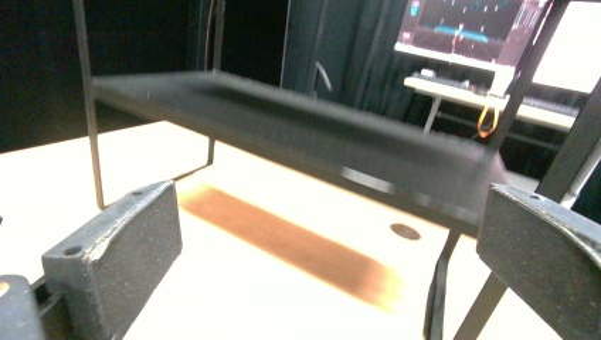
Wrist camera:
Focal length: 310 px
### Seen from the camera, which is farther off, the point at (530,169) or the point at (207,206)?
the point at (530,169)

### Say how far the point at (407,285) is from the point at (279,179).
23.3 centimetres

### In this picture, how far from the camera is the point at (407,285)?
32.8 centimetres

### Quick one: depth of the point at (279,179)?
47.4 centimetres

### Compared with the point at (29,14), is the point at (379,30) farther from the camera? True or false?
true

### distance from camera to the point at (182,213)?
35.2 centimetres

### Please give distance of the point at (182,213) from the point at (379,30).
163.5 centimetres

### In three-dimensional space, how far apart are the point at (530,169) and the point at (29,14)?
191.3 centimetres

